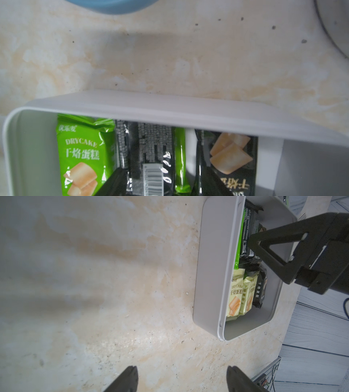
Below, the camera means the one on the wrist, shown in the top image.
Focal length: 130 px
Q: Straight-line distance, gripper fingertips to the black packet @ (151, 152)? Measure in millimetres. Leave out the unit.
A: 13
